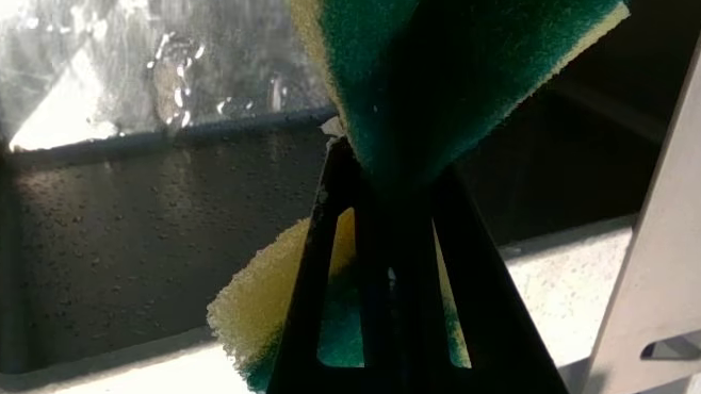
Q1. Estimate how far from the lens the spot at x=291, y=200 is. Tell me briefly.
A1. That's 0.448m.

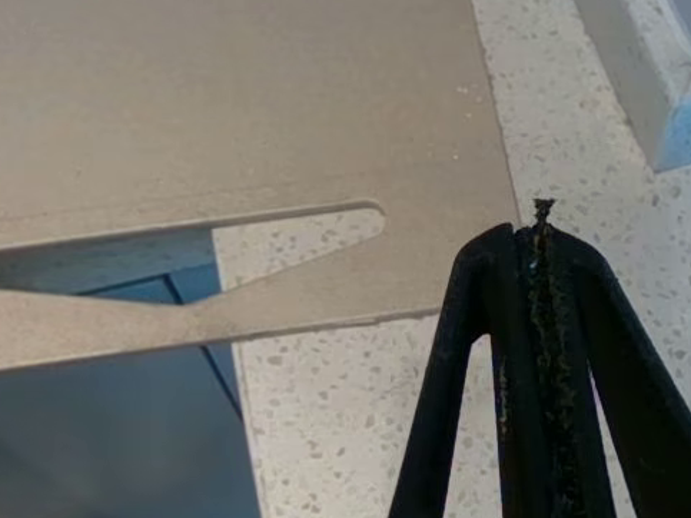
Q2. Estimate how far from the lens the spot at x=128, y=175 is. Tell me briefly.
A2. That's 0.358m.

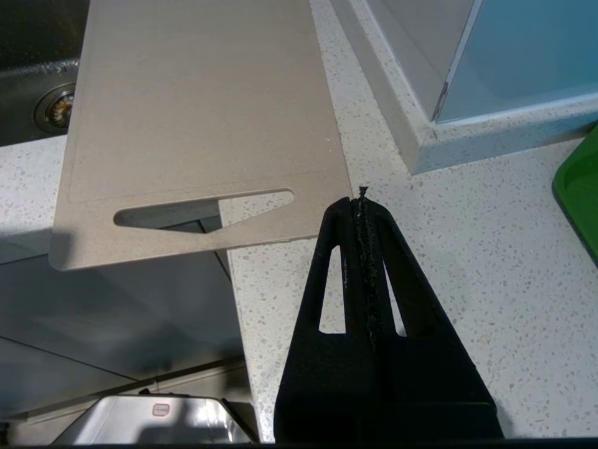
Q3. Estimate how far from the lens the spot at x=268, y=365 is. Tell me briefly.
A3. That's 0.274m.

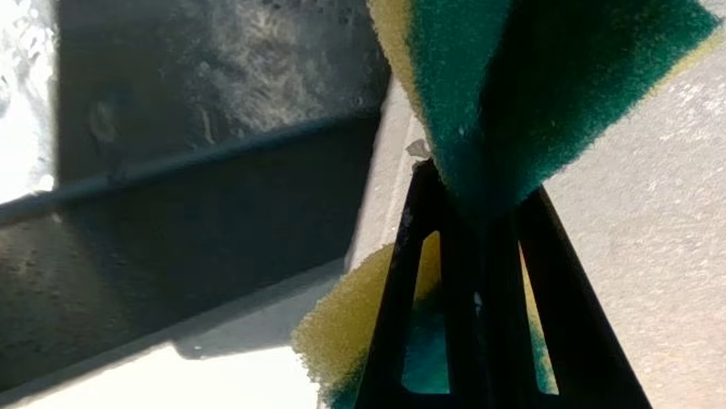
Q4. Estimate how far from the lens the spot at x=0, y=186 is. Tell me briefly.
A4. That's 0.486m.

